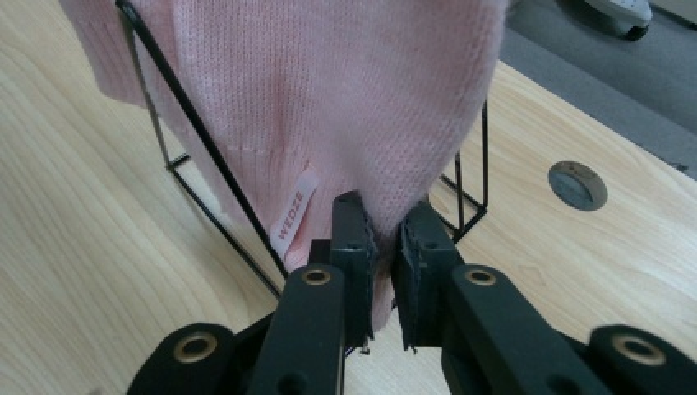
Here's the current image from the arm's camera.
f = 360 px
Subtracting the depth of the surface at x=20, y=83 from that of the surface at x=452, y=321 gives -9.2 inches.
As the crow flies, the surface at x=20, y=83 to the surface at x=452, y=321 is 15.8 inches.
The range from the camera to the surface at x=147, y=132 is 11.4 inches.
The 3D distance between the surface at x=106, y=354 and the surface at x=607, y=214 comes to 14.5 inches.
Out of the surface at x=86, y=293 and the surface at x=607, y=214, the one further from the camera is the surface at x=607, y=214.
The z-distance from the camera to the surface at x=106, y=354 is 8.2 inches.
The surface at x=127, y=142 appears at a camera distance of 11.1 inches.
